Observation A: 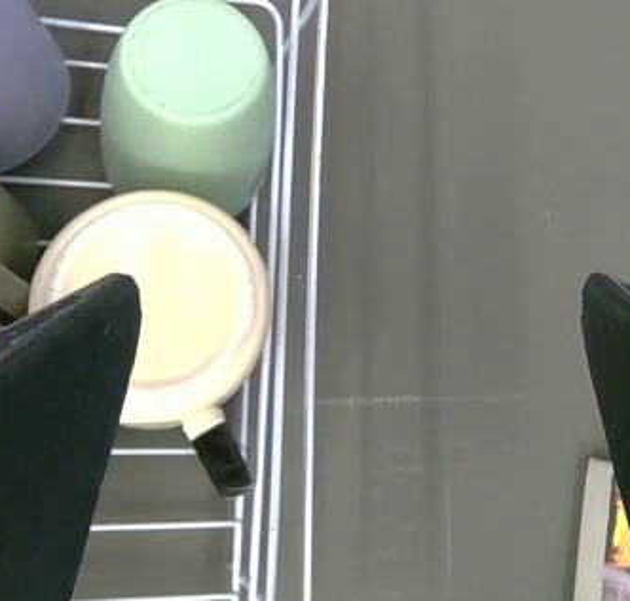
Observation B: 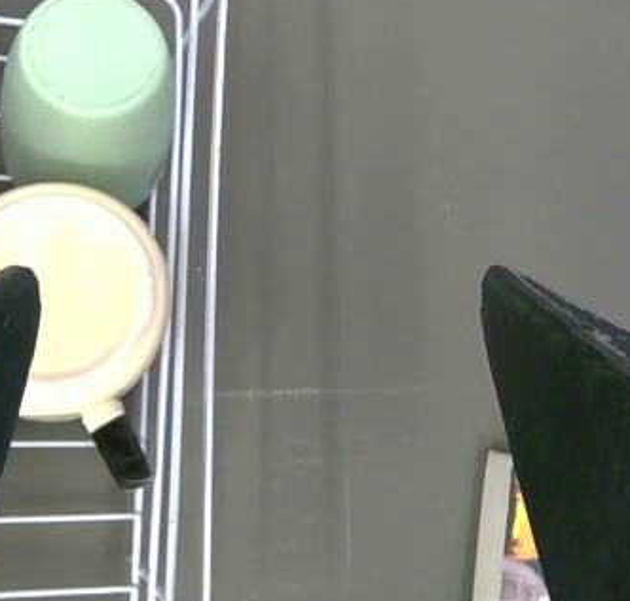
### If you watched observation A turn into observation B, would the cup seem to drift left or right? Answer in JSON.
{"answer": "left"}

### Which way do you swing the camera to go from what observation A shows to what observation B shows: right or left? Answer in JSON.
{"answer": "right"}

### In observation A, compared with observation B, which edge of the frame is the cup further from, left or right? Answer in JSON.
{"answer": "left"}

